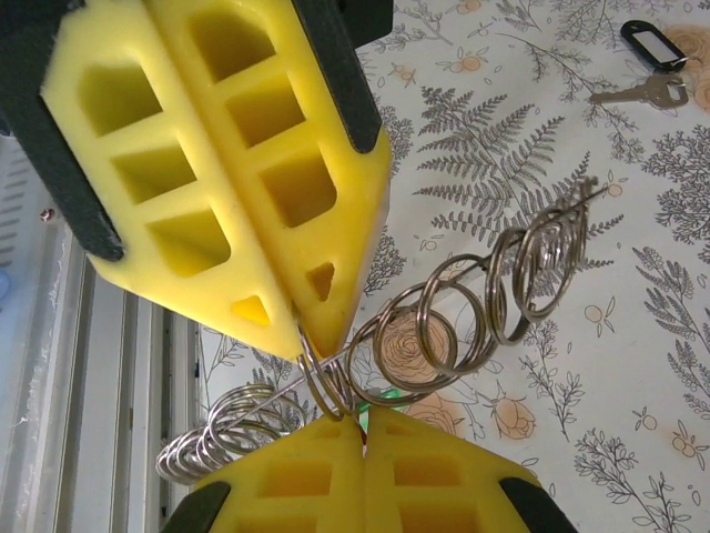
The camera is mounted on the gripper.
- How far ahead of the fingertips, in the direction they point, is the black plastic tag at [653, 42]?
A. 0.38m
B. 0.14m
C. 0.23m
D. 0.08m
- C
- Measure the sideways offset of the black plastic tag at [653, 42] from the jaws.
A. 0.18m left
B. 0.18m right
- B
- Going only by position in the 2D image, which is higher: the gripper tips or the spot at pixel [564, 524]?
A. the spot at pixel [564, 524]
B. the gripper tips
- B
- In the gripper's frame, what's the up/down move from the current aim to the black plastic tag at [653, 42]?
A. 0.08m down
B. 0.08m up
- B
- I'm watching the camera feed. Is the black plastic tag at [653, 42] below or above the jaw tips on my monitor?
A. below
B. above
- B
